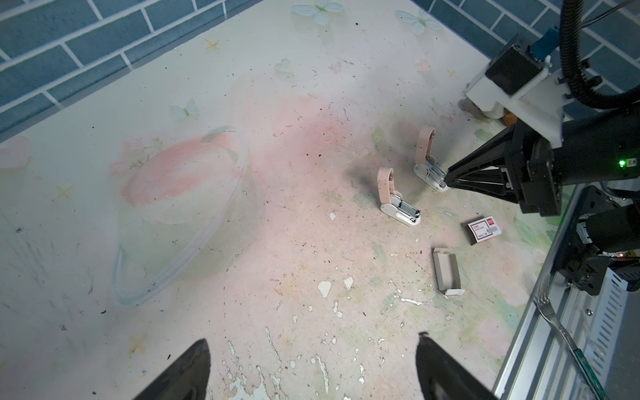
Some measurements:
farthest of point (523,116) and point (495,263): point (495,263)
point (552,318) distance from lens: 34.1 centimetres
more remote of point (229,131) and point (108,313): point (229,131)
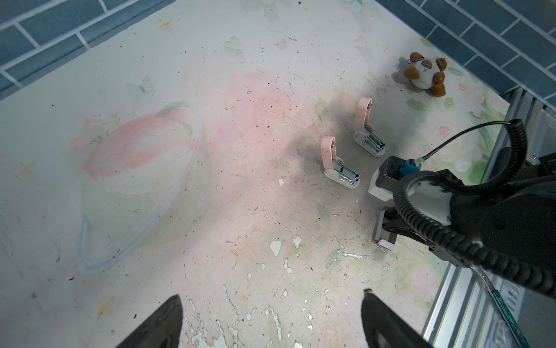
point (369,54) distance from lens: 45.0 centimetres
